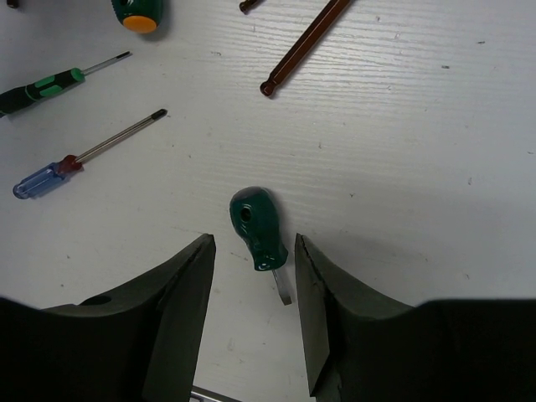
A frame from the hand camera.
- the slim green-handled screwdriver located at <19, 98> left/right of gripper: left
- forward reach from the jaw tips to the slim green-handled screwdriver located at <19, 98> (m): 0.162
